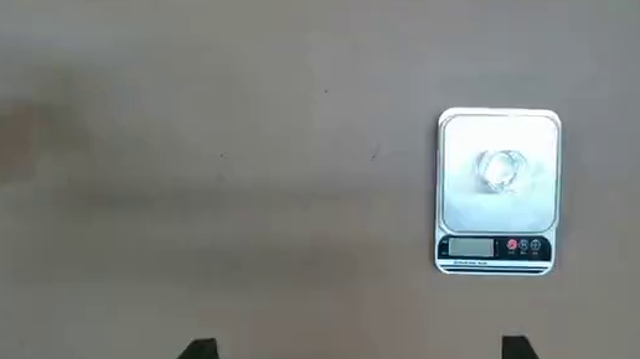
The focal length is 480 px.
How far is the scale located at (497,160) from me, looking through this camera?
around 562 mm
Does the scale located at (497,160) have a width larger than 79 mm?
yep
